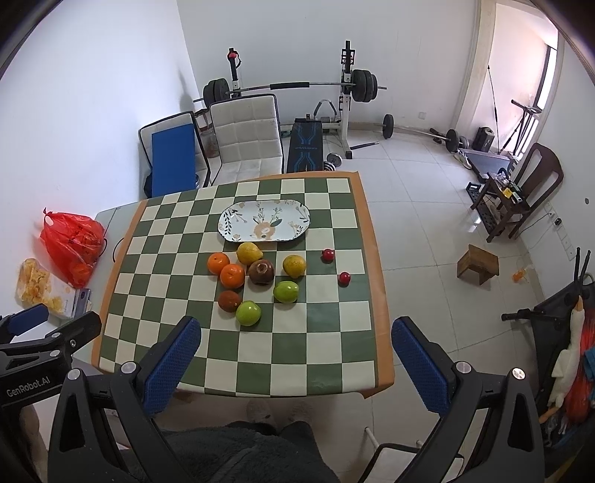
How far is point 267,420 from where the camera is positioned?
2.917 feet

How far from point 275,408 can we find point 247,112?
160.9cm

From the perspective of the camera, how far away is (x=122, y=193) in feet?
3.337

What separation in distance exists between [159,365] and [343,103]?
7.541 ft

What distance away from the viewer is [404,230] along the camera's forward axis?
5.036ft

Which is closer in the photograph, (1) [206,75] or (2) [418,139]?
(1) [206,75]

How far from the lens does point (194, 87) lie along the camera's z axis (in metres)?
1.723

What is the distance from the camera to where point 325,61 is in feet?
5.265

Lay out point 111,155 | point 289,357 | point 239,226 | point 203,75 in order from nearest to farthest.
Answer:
point 289,357 < point 239,226 < point 111,155 < point 203,75

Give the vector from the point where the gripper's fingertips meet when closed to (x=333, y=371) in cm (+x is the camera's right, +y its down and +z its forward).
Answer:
(8.3, 23.2, 33.4)

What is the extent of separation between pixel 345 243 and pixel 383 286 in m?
0.163

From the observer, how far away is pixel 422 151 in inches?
82.40

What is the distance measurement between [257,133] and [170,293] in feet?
3.480

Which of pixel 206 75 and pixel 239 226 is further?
pixel 206 75

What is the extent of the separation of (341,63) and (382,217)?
1.414m

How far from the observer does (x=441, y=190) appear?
5.751 feet

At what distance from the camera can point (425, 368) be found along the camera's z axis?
0.079 m

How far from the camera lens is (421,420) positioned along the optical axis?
85.3 cm

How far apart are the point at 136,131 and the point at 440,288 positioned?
222.4 cm

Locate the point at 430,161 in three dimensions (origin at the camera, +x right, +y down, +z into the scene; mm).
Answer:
(1417, -958, 1989)

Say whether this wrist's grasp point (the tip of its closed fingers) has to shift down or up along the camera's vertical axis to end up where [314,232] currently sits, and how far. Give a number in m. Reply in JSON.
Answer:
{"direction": "up", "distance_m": 0.095}

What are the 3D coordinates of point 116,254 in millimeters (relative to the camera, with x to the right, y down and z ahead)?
(-675, 9, 673)

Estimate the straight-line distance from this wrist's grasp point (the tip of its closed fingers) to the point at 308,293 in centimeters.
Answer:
44.5

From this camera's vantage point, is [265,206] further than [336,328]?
Yes

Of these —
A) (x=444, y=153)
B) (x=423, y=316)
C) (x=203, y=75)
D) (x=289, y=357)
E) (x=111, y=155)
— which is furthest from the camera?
(x=444, y=153)

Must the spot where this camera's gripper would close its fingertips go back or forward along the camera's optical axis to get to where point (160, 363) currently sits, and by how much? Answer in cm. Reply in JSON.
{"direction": "back", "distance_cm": 5.1}

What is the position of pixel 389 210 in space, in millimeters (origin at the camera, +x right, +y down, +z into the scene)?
(719, -322, 1642)
